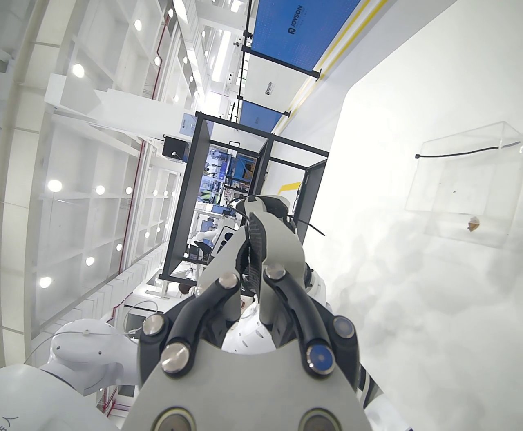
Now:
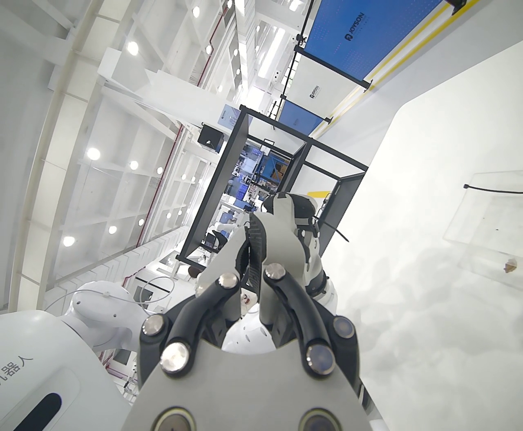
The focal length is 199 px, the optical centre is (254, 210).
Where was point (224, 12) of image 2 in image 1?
[167, 21]
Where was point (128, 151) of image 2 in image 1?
[91, 177]
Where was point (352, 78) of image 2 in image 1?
[302, 70]
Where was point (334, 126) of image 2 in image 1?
[293, 119]
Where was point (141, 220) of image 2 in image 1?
[119, 245]
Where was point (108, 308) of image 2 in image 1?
[92, 347]
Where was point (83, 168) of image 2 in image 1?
[46, 203]
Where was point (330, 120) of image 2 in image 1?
[289, 113]
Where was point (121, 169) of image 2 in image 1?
[87, 196]
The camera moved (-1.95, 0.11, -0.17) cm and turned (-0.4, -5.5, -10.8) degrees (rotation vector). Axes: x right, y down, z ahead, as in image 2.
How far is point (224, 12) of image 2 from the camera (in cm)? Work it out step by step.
Match in image 1: (167, 21)
Lens distortion: too large to triangulate
Depth by eye ≈ 365.2 cm
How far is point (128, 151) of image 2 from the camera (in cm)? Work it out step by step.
Match in image 1: (91, 177)
Lens distortion: small
Corrected for the turn = (91, 177) rotated by (0.4, 5.5, 10.8) degrees = (129, 152)
Parallax in x = 129 - 128 = 1 px, too small to triangulate
Depth by eye ≈ 325.7 cm
